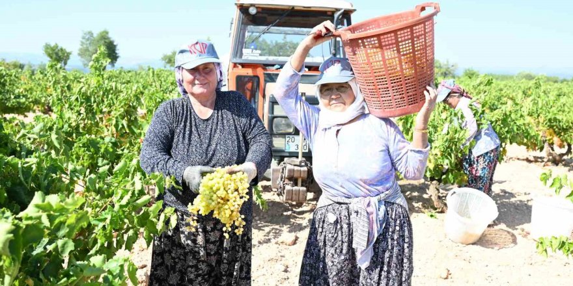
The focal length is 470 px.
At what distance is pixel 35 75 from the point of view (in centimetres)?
1991

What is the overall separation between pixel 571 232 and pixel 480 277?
148cm

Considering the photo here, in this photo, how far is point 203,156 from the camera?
2293 mm

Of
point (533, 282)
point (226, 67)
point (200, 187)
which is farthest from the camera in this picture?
point (226, 67)

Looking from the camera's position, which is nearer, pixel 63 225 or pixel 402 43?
pixel 63 225

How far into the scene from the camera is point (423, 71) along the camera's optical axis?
206cm

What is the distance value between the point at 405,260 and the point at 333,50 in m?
3.50

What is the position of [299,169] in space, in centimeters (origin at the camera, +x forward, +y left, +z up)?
(468, -13, -27)

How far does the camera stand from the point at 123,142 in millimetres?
4578

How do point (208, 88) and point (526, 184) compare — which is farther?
point (526, 184)

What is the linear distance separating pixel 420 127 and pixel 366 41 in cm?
47

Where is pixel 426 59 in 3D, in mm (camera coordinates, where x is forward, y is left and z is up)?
(2051, -615, 368)

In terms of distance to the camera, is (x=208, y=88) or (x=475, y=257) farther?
(x=475, y=257)

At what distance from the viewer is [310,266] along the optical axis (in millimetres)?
2447

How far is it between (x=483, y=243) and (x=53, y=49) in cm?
6502

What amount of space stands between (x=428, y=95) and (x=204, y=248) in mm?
1340

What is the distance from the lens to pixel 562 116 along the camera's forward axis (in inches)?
333

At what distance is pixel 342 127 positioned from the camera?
7.51ft

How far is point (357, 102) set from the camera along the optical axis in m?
2.25

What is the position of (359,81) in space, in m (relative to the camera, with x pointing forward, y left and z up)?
(2.19, -0.34, 0.29)

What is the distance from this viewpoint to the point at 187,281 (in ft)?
8.06

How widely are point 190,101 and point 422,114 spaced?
1.13m

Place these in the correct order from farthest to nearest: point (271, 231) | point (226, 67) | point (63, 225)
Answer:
point (226, 67) > point (271, 231) > point (63, 225)
